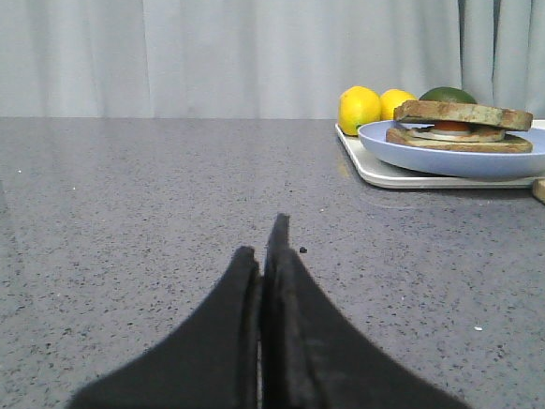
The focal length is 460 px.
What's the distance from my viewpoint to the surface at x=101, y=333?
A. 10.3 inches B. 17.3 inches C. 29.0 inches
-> A
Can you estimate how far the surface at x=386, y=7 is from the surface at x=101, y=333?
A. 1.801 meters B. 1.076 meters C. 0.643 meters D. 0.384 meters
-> C
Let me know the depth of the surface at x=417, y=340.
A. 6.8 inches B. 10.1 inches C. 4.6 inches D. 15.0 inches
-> B
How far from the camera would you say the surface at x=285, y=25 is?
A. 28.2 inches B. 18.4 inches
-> A
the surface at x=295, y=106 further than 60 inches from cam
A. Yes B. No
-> B
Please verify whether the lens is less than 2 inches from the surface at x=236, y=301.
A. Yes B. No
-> B
